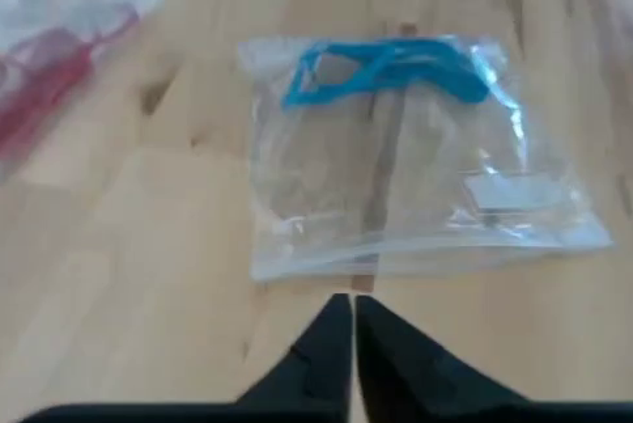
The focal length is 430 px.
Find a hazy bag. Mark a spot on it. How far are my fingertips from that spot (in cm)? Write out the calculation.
Where the fingertips would meet: at (354, 314), depth: about 11.0 cm
Hazy bag: at (417, 177), depth: about 21.5 cm
Forward = object depth - fingertip depth = 21.5 - 11.0 = 10.5 cm
Right of the fingertips: about 4.2 cm
Down from the fingertips: about -5.1 cm
Straight-line distance = sqrt(forward^2 + right^2 + down^2) = sqrt(10.5^2 + 4.2^2 + (-5.1)^2) = 12.4 cm
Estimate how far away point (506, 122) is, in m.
0.239
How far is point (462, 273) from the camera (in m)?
0.190
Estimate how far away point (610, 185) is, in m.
0.221
